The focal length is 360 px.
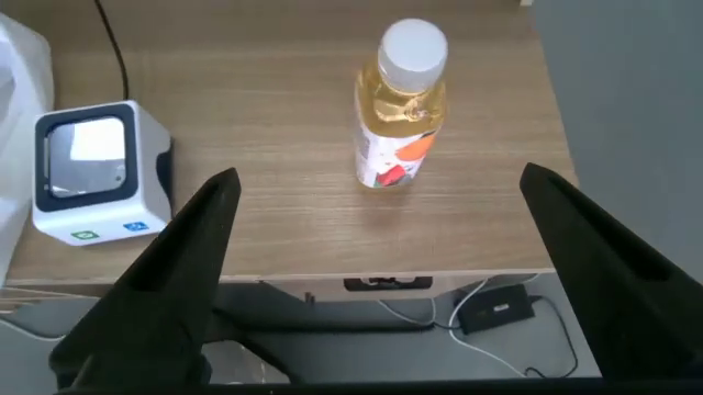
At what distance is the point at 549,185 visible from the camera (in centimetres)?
10.3

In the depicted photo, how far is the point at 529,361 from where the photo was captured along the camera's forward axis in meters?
0.990

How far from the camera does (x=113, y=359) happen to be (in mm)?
60

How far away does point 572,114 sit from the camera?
1276mm

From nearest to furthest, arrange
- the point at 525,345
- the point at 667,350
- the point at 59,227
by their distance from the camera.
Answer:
the point at 667,350, the point at 59,227, the point at 525,345

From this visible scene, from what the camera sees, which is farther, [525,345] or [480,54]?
[525,345]

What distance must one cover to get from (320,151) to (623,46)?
5.226 feet

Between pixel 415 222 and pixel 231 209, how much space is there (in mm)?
273

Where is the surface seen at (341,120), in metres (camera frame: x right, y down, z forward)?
(-0.009, -0.085, 0.399)

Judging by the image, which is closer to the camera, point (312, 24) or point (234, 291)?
point (312, 24)

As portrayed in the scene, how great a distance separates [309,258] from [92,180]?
0.198m

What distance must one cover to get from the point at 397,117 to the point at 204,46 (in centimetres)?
31.0

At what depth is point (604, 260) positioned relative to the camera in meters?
0.079

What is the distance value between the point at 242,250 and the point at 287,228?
0.047 meters

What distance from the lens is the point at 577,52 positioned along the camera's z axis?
1.374 meters

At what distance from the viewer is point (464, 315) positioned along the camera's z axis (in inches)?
39.60

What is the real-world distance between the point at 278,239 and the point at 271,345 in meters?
0.748

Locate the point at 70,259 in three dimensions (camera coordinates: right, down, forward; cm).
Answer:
(-26.3, 5.9, 33.6)

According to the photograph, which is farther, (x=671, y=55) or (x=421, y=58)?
(x=671, y=55)

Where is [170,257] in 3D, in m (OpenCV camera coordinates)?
(-0.041, 0.014, 0.082)

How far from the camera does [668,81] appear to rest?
1336 millimetres

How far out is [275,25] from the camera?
44.6 centimetres

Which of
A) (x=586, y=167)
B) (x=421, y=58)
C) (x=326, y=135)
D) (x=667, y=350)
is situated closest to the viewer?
(x=667, y=350)
